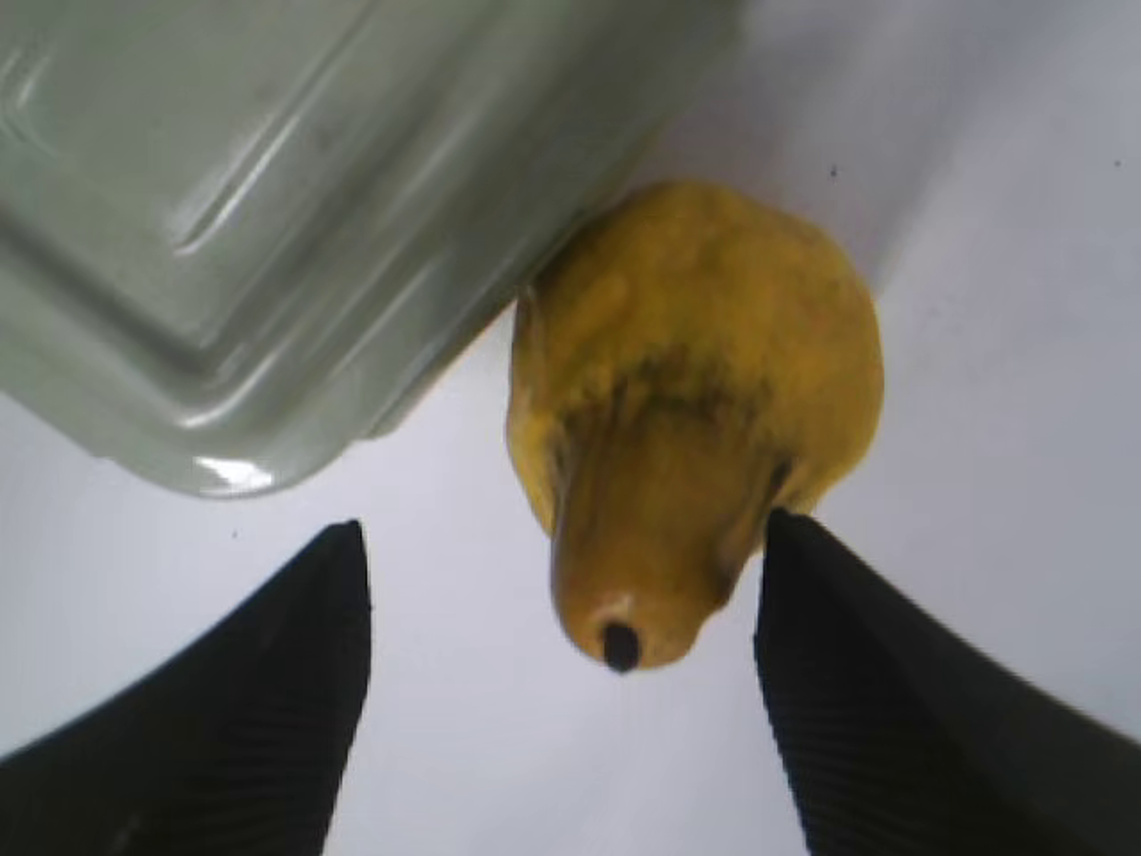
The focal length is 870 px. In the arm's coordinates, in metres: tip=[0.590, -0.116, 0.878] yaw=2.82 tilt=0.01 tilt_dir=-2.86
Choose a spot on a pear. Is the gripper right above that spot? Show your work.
Pear: at (696, 411)
Where the gripper would land: (566, 579)
Gap right in the image ≈ 0.020 m
Gap up in the image ≈ 0.019 m
Image right, in the arm's axes = (cos(yaw), sin(yaw)) = (cos(2.82), sin(2.82)) = (-0.949, 0.316)
Image up, in the arm's axes = (-sin(yaw), cos(yaw)) = (-0.316, -0.949)
Move = gap right · image right + gap up · image up = 0.020 · (-0.949, 0.316) + 0.019 · (-0.316, -0.949) = (-0.025, -0.012) m
Target = tip + move = (0.590, -0.116) + (-0.025, -0.012) = (0.565, -0.128) m
Length of the move = √((-0.025)² + (-0.012)²) = 0.028 m
Lined up (within 0.02 m)? 0.028 ≥ 0.02, so no
